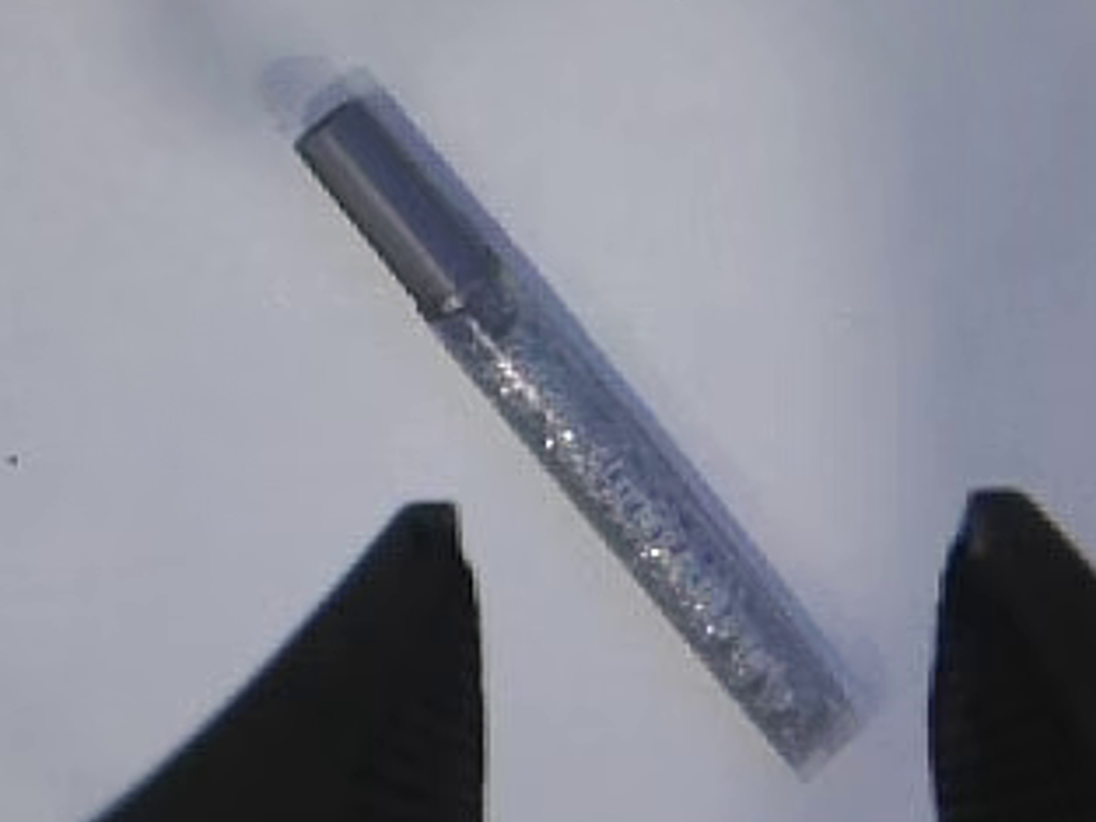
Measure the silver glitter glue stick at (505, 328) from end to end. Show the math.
Real span ≈ 13.1 cm
Edges: (320, 100), (841, 741)
Span in pixels = √((841 − 320)² + (741 − 100)²) = 826 px
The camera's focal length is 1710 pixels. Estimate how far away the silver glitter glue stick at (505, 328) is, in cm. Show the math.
Distance = focal length × real span ÷ span in pixels = 1710 × 13.1 ÷ 826 = 27.1 cm
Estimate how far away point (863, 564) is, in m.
0.28
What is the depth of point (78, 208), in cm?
25.0
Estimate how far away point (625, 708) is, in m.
0.28
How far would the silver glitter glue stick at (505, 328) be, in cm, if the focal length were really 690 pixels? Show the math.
Distance = focal length × real span ÷ span in pixels = 690 × 13.1 ÷ 826 = 10.9 cm
